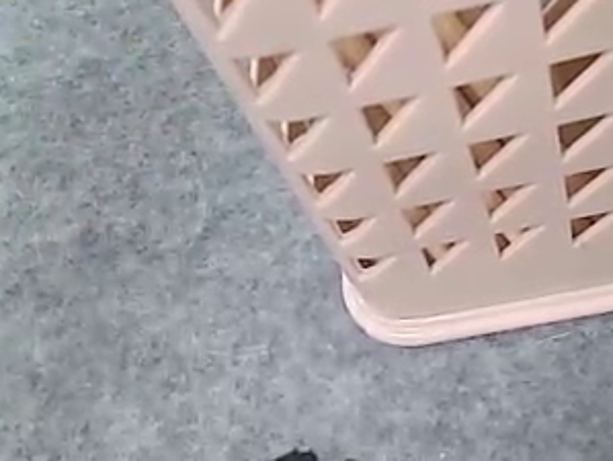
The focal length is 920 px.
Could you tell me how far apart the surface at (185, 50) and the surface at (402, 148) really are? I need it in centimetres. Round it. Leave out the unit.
16
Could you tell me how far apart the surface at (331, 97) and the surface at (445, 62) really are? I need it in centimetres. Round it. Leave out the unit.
2
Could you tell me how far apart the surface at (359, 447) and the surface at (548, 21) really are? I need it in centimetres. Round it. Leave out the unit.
11
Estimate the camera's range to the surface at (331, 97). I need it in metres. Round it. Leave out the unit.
0.16
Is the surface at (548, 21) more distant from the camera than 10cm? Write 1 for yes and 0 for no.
1
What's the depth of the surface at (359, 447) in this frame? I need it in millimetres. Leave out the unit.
213
